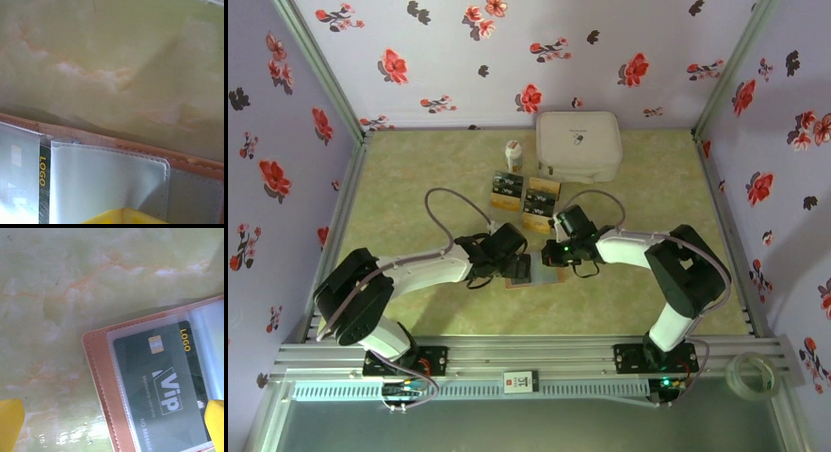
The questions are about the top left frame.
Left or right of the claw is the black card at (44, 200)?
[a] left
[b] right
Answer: a
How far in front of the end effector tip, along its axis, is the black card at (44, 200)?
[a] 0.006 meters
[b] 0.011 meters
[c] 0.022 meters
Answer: c
